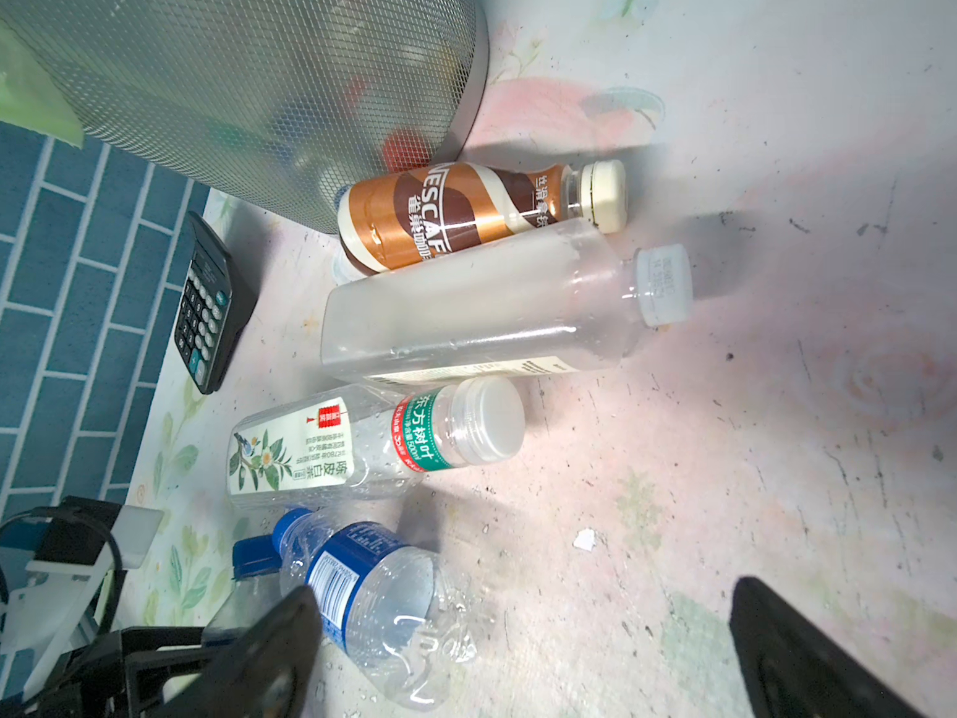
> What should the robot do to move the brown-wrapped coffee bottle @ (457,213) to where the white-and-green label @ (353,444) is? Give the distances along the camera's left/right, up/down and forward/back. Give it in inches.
2.1 inches to the left / 4.5 inches down / 0.0 inches forward
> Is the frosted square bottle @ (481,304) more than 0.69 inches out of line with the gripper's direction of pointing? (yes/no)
Yes
